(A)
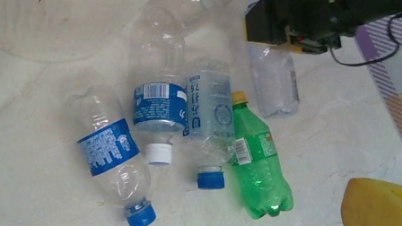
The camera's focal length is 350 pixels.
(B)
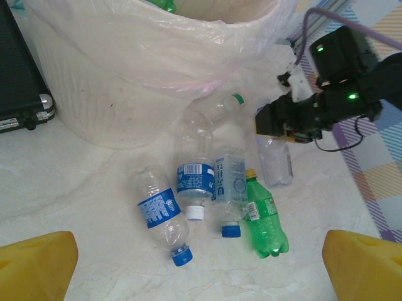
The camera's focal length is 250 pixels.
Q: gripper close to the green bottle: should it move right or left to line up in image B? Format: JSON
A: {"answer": "right"}
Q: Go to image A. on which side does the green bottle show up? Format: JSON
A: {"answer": "right"}
